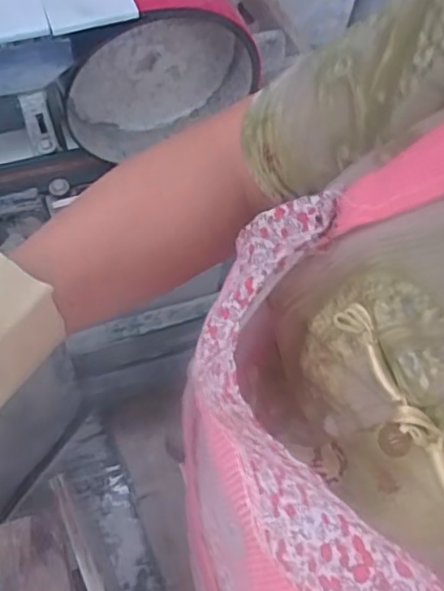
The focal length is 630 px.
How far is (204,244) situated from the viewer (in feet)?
1.091

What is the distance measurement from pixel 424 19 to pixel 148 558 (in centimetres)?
111.9

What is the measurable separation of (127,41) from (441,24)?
705 mm

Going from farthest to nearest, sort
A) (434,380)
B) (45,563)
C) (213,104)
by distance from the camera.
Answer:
(213,104), (45,563), (434,380)

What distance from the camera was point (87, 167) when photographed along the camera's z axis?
3.173 ft

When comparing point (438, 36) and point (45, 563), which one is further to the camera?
point (45, 563)

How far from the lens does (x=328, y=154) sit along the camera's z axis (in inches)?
10.76

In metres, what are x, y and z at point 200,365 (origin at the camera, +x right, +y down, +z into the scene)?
(-0.009, 0.028, 0.254)

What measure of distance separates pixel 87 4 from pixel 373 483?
0.647 meters

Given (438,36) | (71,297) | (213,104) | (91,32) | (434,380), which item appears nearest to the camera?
(434,380)

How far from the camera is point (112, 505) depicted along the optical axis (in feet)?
3.912

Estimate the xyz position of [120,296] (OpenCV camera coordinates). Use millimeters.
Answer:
(-51, 0, 317)

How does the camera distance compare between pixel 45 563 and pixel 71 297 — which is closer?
pixel 71 297

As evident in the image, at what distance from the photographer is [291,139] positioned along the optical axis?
287mm

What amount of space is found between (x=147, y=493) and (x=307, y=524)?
101.5 centimetres

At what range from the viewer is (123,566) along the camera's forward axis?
1151 mm

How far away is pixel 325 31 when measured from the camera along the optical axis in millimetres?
1644

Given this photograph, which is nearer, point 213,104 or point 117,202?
point 117,202

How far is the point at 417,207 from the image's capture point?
193 millimetres

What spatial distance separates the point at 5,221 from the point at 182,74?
13.86 inches

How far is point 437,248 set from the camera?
189mm

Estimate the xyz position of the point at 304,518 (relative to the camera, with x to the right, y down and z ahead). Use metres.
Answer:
(0.027, 0.075, 0.219)

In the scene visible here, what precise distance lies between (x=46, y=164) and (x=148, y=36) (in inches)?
9.93
